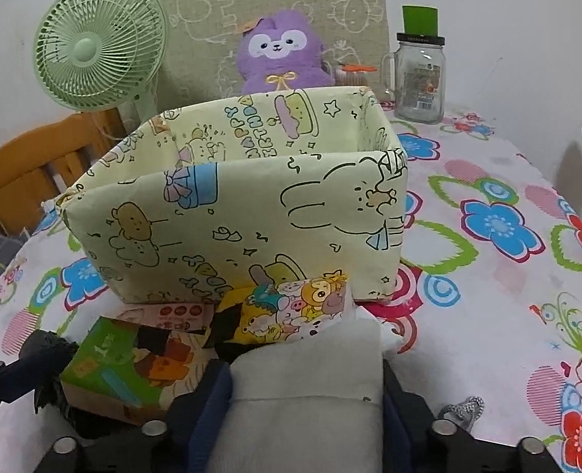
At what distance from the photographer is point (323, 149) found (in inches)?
10.60

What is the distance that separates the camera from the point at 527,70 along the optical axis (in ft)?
1.43

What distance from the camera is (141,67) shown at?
1.186 ft

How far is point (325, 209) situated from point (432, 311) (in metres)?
0.10

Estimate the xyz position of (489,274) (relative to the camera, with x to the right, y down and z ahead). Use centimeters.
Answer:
(14.0, 2.2, 19.0)

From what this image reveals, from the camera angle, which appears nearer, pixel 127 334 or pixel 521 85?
pixel 127 334

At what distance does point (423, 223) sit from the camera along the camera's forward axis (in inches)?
9.46

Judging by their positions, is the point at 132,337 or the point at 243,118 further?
the point at 243,118

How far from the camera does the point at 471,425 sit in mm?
115

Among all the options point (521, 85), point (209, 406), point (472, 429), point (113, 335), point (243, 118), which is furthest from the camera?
point (521, 85)

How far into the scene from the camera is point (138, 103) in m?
0.46

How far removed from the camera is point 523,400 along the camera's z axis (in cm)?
11.7

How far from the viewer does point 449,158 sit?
331mm

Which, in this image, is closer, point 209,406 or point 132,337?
point 209,406

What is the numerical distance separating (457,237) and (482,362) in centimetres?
11.1

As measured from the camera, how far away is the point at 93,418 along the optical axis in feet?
0.41

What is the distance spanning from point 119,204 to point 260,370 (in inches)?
4.26

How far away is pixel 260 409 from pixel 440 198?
0.25 meters

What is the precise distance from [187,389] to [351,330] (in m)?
0.08

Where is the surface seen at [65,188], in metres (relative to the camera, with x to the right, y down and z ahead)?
(-0.621, -0.160, 0.705)

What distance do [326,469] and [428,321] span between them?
122 millimetres

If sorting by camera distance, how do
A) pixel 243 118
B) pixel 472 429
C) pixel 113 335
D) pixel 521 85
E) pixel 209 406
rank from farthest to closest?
pixel 521 85 → pixel 243 118 → pixel 113 335 → pixel 472 429 → pixel 209 406

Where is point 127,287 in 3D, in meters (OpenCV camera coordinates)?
(-0.112, 0.031, 0.193)
